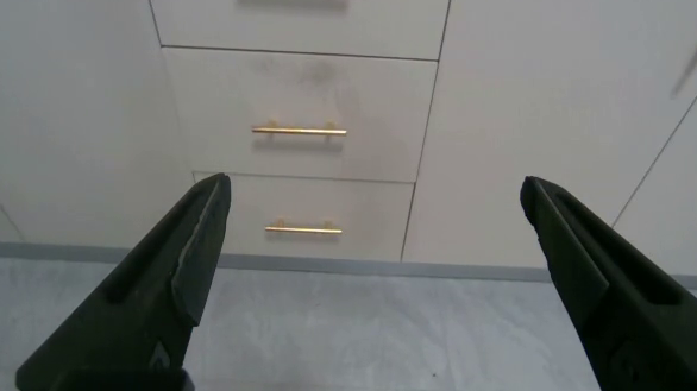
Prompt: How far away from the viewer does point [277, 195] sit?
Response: Its depth is about 0.740 m.

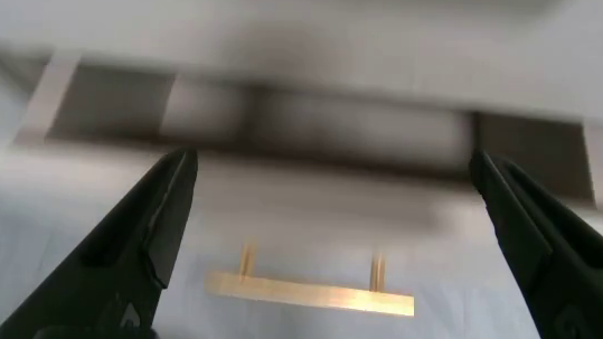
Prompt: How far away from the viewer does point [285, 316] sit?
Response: Its depth is about 0.620 m.

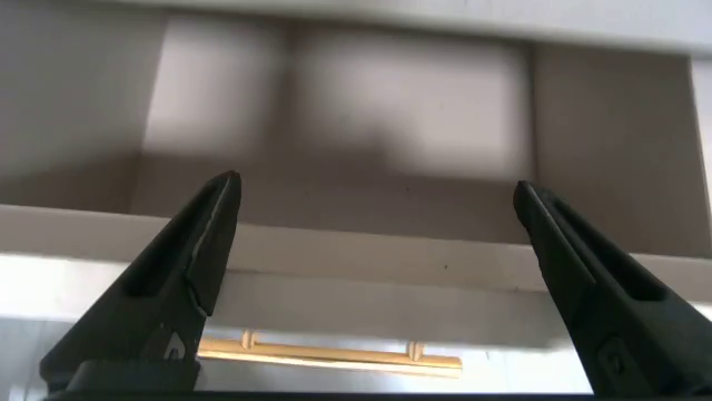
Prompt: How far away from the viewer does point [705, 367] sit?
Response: Its depth is about 0.066 m.

